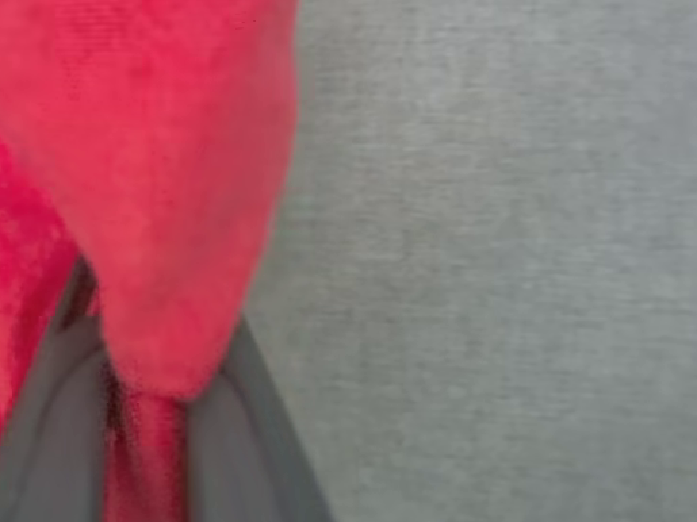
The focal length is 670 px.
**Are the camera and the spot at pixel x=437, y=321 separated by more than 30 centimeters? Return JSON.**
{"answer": false}

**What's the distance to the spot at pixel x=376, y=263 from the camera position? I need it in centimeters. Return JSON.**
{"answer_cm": 16.6}

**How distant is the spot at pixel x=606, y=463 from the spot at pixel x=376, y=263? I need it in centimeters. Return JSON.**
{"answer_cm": 6.5}

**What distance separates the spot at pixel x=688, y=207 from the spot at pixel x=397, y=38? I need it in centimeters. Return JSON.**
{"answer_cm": 7.4}

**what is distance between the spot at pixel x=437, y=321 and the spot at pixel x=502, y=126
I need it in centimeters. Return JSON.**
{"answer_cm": 4.8}

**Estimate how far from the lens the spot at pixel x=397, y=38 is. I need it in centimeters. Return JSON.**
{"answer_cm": 16.4}

